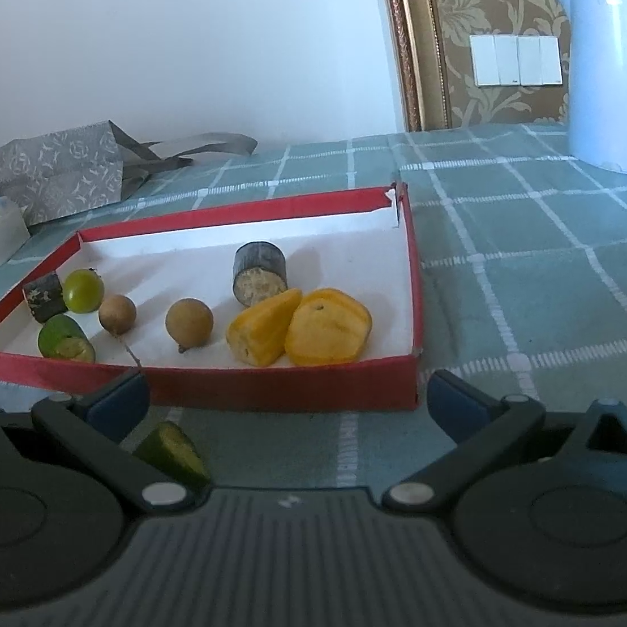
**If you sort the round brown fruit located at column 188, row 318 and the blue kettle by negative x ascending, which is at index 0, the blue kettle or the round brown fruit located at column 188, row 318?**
The blue kettle.

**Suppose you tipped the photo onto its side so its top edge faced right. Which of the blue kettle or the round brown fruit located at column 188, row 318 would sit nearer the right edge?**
The blue kettle.

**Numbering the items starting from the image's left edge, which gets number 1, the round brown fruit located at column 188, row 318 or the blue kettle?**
The round brown fruit.

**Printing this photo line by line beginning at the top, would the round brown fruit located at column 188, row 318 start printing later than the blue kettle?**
Yes.

